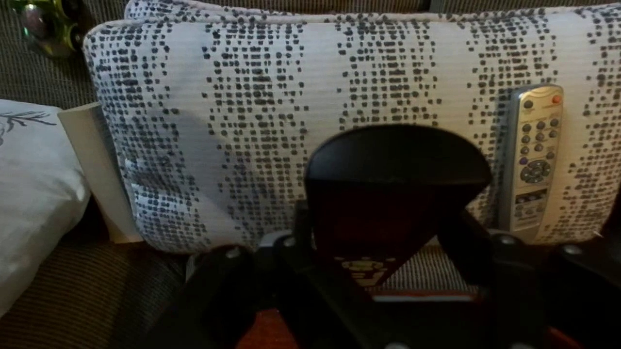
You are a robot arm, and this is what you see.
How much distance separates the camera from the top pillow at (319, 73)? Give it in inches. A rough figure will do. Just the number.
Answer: 12
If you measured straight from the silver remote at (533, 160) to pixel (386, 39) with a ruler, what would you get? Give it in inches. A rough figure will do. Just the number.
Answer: 7
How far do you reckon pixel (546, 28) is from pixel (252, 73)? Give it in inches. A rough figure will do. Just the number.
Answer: 10
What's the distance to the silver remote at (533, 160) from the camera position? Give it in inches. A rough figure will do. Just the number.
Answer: 13
